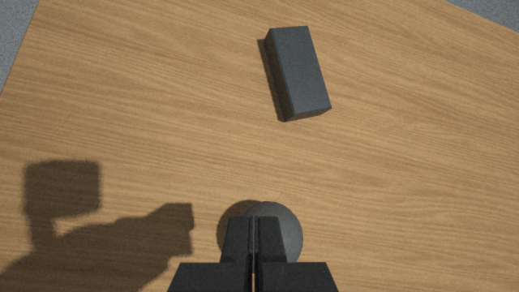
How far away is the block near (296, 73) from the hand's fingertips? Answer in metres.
Approx. 0.168 m.

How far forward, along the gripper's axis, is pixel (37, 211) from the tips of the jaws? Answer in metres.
Approx. 0.071 m.

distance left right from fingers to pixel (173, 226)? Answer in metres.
Left: 0.068 m.

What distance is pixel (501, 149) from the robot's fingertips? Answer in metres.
Approx. 0.391 m.

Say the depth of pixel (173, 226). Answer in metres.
Approx. 0.211 m.

